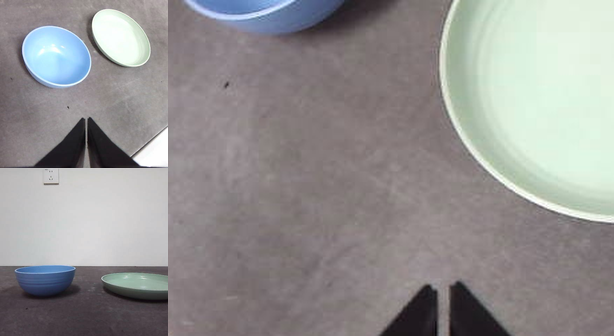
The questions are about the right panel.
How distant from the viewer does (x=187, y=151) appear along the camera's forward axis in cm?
42.2

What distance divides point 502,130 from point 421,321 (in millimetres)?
244

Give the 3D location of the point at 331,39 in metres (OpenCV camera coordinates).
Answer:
(-0.040, -0.087, 0.411)

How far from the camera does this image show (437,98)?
366 mm

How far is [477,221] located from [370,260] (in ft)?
0.214

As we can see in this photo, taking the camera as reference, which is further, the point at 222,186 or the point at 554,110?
the point at 222,186

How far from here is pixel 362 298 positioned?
0.339m

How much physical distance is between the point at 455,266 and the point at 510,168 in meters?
0.061

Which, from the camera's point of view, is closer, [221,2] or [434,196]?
[434,196]

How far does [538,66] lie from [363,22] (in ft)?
0.420

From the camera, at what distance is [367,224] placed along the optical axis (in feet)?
1.161

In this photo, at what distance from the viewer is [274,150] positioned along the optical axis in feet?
1.300

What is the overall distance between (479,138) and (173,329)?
0.716ft

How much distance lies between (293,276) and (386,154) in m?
0.090

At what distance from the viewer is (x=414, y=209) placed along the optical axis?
1.137ft

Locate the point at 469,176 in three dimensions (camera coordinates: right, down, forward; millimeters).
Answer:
(45, 5, 341)

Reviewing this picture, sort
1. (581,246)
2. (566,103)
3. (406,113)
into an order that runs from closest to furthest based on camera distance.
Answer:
(581,246), (566,103), (406,113)

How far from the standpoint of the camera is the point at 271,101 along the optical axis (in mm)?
411

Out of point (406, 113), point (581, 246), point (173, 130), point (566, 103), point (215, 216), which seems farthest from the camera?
point (173, 130)

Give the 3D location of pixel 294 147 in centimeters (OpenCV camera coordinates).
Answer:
(-6.2, -1.3, 39.1)

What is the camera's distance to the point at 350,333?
335 mm

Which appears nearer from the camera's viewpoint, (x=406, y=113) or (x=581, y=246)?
(x=581, y=246)

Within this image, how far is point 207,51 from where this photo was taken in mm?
449
